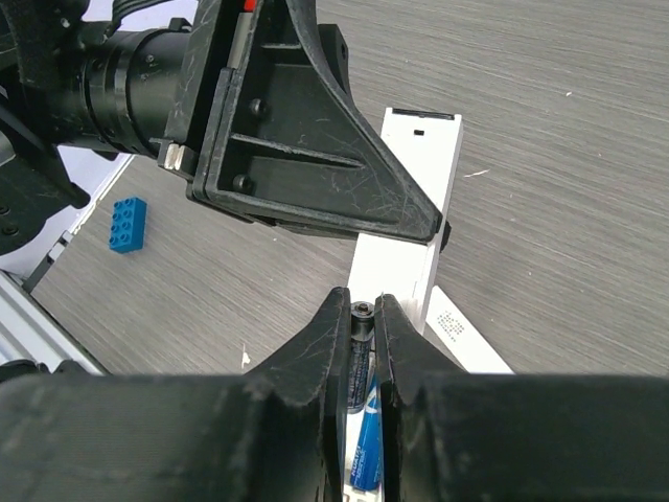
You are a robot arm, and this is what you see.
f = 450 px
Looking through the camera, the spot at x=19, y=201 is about 215 mm away.
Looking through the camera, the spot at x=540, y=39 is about 467 mm away.
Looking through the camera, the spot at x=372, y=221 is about 160 mm away.
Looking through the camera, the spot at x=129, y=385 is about 36 mm away.
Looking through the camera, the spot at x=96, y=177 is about 651 mm away.
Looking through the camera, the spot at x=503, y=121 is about 448 mm away.
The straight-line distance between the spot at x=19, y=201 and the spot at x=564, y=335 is 372 mm.
